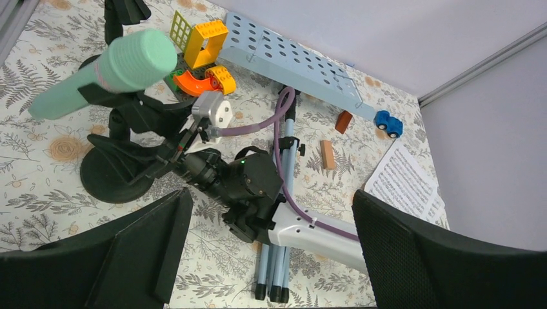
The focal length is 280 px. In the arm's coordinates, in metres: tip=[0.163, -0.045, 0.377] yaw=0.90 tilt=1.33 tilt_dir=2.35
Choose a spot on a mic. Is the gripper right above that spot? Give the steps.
Mic: pixel (137, 60)
Going straight down, the gripper lands at: (165, 253)
Offset right in the image ~ -0.084 m
Offset up in the image ~ 0.115 m
Image right, in the arm's axes = (cos(yaw), sin(yaw)) = (cos(0.90), sin(0.90)) = (0.622, 0.783)
Image up, in the arm's axes = (-sin(yaw), cos(yaw)) = (-0.783, 0.622)
Move = offset right * image right + offset up * image up = -0.084 * (0.622, 0.783) + 0.115 * (-0.783, 0.622) = (-0.142, 0.006) m
New position = tip + move = (0.163, -0.045) + (-0.142, 0.006) = (0.021, -0.039) m
Length of the move = sqrt((-0.142)**2 + 0.006**2) = 0.142 m
Lined up (within 0.02 m)? 0.142 >= 0.02, so no
